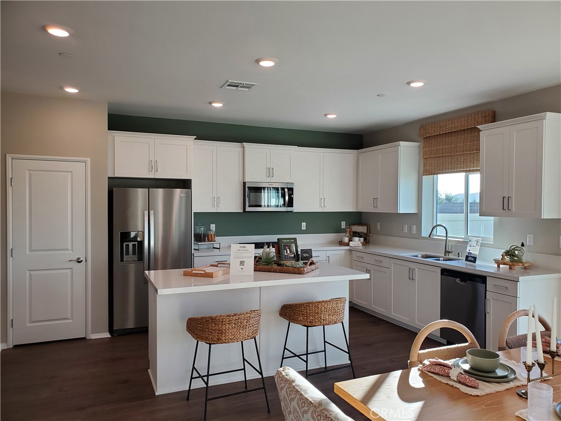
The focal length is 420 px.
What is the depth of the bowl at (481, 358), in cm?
202.5
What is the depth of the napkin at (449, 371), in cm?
198.2
